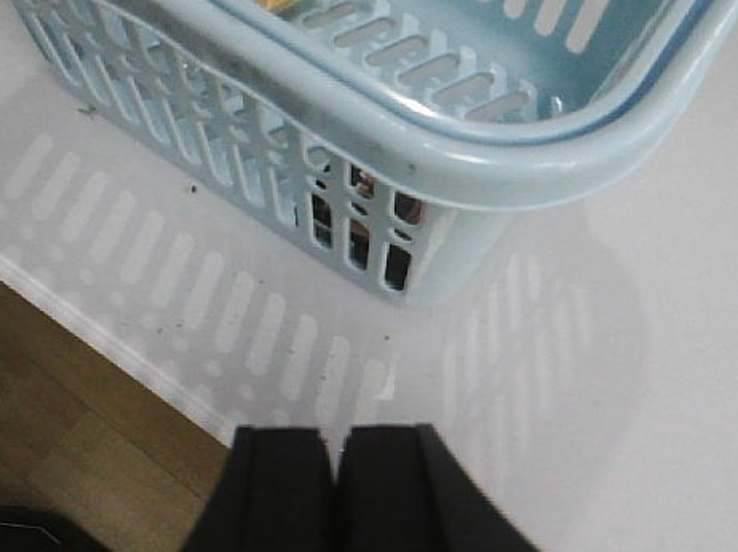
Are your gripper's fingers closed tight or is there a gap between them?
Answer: They are nearly closed, with a narrow gap between them.
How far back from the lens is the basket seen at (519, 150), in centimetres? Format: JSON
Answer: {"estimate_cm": 20.3}
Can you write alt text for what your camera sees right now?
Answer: A light blue slotted plastic basket casts patterned shadows on a white surface, with dark gripper fingers in the foreground.
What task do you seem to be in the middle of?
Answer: Possibly picking or placing items
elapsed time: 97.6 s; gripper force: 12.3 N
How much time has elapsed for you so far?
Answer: 97.6 s
